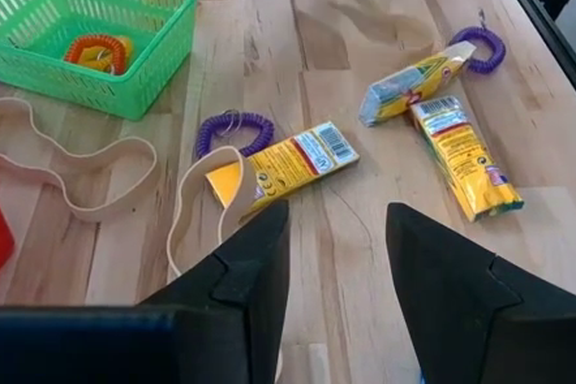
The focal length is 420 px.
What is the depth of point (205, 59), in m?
0.354
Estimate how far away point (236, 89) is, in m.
0.334
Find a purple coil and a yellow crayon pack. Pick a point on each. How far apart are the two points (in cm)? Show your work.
Purple coil: at (219, 124), depth ≈ 30.6 cm
Yellow crayon pack: at (488, 197), depth ≈ 25.7 cm
Gap across the image ≈ 17.9 cm
Depth gap = 30.6 - 25.7 = 4.9 cm
Straight-line distance = √(gap across the image² + depth gap²) = √(17.9² + 4.9²) = 18.6 cm
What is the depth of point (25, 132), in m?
0.302
